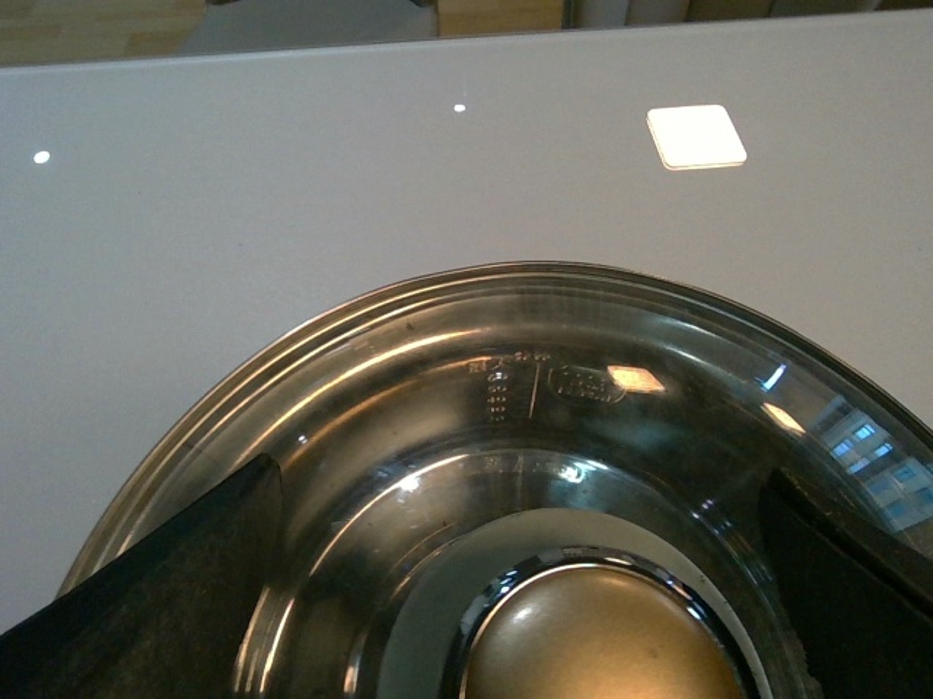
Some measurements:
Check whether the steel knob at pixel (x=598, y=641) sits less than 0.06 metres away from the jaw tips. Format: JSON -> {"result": true}
